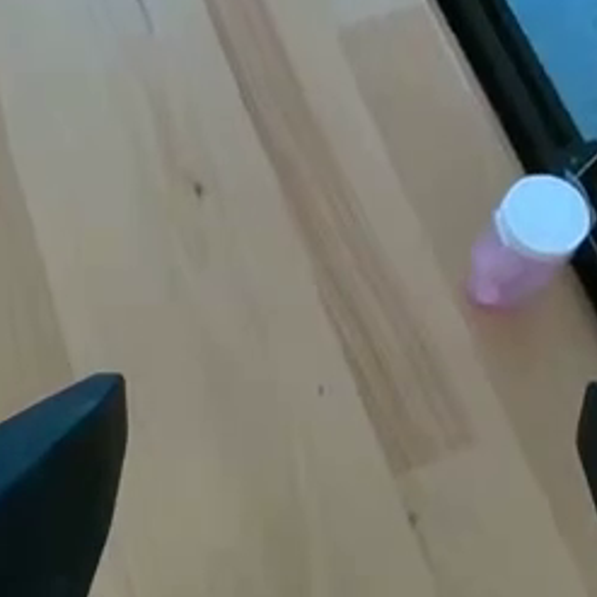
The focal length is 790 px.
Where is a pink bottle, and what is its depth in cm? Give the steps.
Position in the image: (545, 218)
Endpoints: (494, 220), (557, 270)
Size in pixels = sqrt((557 - 494)^2 + (270 - 220)^2) = 80 px
Actual size ≈ 2.4 cm
Depth = focal length * actual size / size in pixels = 790 * 2.4 / 80 = 23.7 cm
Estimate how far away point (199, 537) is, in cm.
26.2
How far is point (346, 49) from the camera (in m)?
0.332
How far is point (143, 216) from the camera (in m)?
0.302
